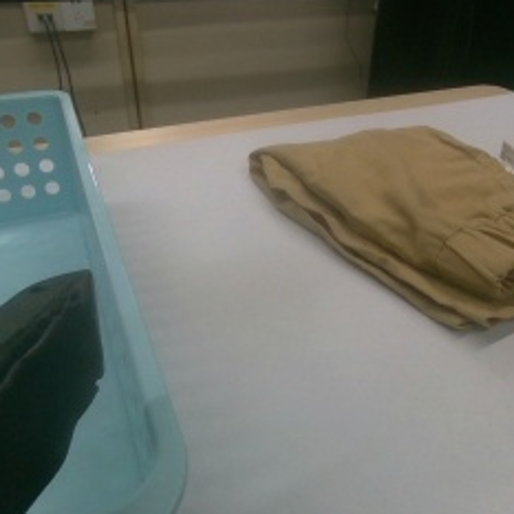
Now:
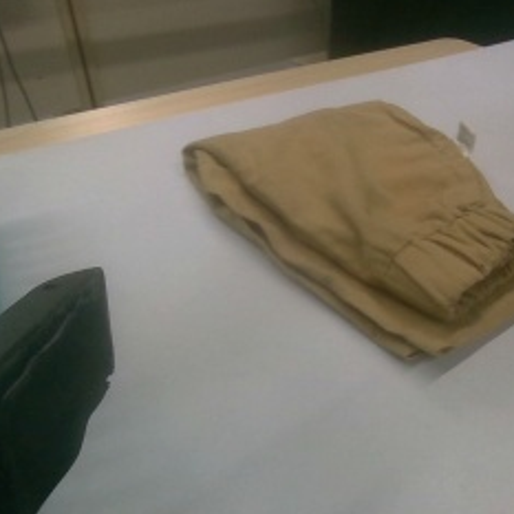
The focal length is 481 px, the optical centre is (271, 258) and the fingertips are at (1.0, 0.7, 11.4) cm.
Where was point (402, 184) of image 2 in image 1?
[449, 192]
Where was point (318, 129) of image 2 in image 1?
[373, 143]
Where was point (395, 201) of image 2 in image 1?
[444, 205]
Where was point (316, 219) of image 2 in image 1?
[373, 212]
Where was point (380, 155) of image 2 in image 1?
[428, 168]
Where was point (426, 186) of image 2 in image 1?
[472, 194]
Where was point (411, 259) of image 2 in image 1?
[462, 242]
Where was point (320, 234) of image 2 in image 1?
[377, 224]
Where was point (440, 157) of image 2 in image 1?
[484, 171]
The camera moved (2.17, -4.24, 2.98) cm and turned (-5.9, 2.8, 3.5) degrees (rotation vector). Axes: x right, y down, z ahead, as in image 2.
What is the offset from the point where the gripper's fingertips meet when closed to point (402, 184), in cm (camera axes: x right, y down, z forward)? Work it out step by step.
Same point in image 1: (449, 192)
Lens distortion: small
Corrected for the turn = (449, 192) rotated by (5.9, -2.8, -3.5) degrees = (420, 132)
Parallax in y = 132 - 184 = -52 px
Pixels from centre = 132 - 258 = -126 px
Depth = (focal length * move down - pixels from centre * move ahead) / parallax = (481 * (-4.24) - (-126) * 2.98) / (-52) = (-2039.44 - (-375.48)) / (-52) = -1663.96 / (-52) = 32.0 cm
Right of the camera = (x - centre x) * depth / focal length = (402 - 271) * 32.0 / 481 = 8.7 cm
Down from the camera = (y - centre y) * depth / focal length = (184 - 258) * 32.0 / 481 = -4.9 cm
Offset = (right, down, depth) - fingertips = (8.7, -4.9, 32.0) - (1.0, 0.7, 11.4) = (7.7, -5.6, 20.6) cm
If I closed now, would that point be between the fingertips? no
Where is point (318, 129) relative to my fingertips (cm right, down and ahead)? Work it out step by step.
Same point in image 1: (373, 143)
Lens distortion: small
Corrected for the turn = (373, 143) rotated by (5.9, -2.8, -3.5) degrees = (343, 85)
Parallax in y = 85 - 129 = -44 px
Pixels from centre = 85 - 258 = -173 px
Depth = (focal length * move down - pixels from centre * move ahead) / parallax = (481 * (-4.24) - (-173) * 2.98) / (-44) = (-2039.44 - (-515.54)) / (-44) = -1523.9 / (-44) = 34.6 cm
Right of the camera = (x - centre x) * depth / focal length = (318 - 271) * 34.6 / 481 = 3.4 cm
Down from the camera = (y - centre y) * depth / focal length = (129 - 258) * 34.6 / 481 = -9.3 cm
Offset = (right, down, depth) - fingertips = (3.4, -9.3, 34.6) - (1.0, 0.7, 11.4) = (2.4, -10.0, 23.2) cm
If I closed now, would that point be between the fingertips? no
